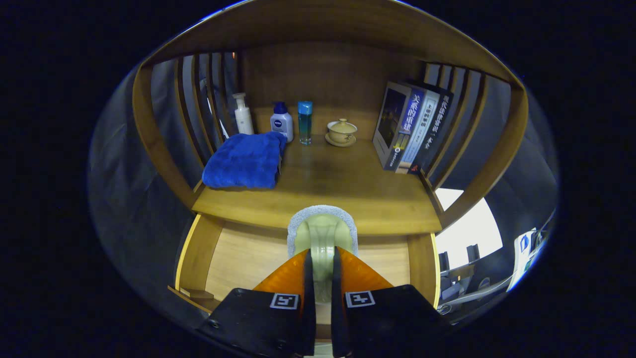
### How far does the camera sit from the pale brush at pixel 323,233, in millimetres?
148 millimetres

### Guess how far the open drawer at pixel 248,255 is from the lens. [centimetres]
32.6 centimetres

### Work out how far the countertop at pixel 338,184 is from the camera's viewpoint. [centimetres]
35.7 centimetres

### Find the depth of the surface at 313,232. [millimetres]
149 millimetres

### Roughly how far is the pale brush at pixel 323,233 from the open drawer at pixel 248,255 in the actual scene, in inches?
11.4 inches

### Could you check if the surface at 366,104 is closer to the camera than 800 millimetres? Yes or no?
Yes

